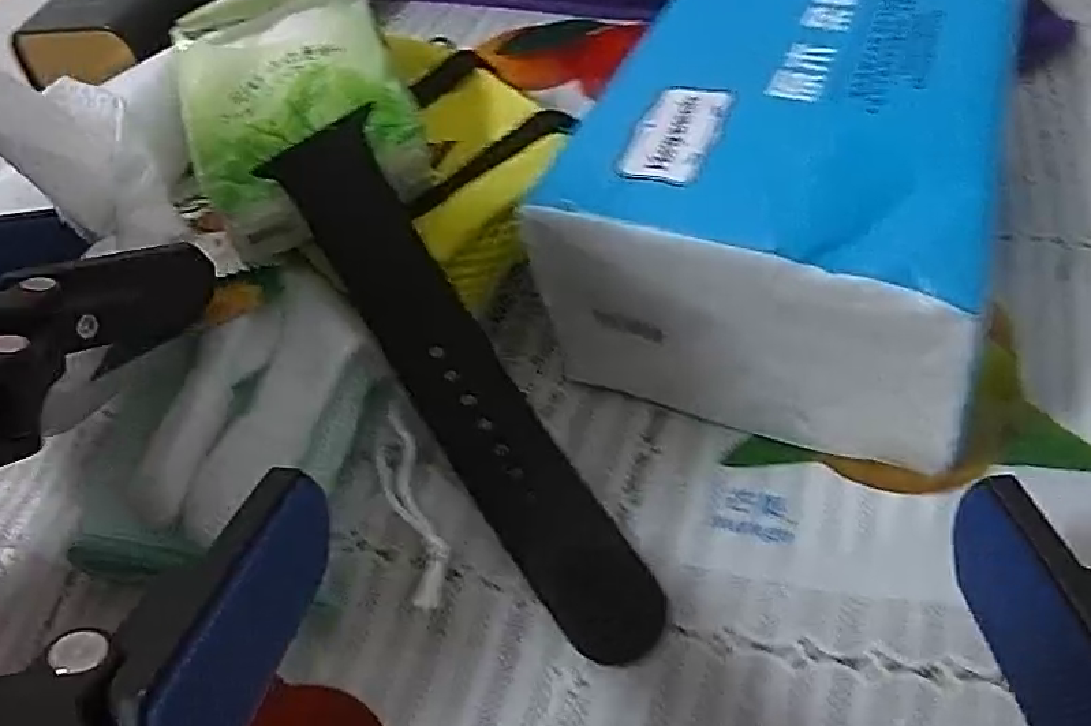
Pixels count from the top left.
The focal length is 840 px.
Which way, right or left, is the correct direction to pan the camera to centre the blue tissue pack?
right
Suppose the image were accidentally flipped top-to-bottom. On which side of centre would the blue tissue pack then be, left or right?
right
